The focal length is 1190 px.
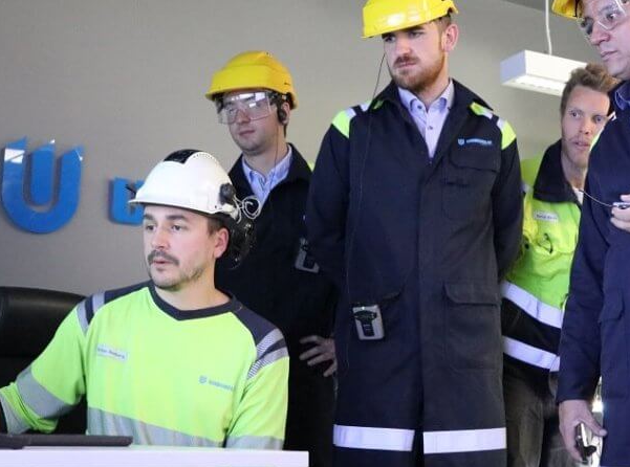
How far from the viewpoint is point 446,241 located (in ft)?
9.43

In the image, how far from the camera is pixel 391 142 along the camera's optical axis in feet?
9.77

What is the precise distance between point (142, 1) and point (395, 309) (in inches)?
79.5

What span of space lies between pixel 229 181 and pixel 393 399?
0.66m

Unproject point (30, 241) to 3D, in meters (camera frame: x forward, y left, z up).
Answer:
(4.07, 0.96, -0.03)

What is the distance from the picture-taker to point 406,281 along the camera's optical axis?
9.36 ft

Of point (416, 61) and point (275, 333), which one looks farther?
point (416, 61)

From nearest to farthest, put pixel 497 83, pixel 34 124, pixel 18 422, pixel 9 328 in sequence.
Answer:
1. pixel 18 422
2. pixel 9 328
3. pixel 34 124
4. pixel 497 83

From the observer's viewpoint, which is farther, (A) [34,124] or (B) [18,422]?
(A) [34,124]

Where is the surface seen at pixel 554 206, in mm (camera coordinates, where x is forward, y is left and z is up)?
(3298, -669, 75)

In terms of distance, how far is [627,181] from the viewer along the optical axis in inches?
90.5

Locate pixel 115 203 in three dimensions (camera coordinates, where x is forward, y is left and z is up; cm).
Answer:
(425, 71, 11)

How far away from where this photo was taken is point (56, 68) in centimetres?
417

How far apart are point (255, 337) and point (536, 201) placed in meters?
1.17

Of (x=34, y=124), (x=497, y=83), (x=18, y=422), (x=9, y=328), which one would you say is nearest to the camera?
(x=18, y=422)

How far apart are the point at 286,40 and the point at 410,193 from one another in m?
1.95

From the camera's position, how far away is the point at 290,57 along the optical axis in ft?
15.5

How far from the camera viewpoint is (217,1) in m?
4.56

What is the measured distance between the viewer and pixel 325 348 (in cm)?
324

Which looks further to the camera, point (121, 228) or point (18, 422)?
point (121, 228)

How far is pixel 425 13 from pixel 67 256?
173 cm

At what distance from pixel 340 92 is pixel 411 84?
1.82 m

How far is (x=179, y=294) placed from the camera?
2.50m
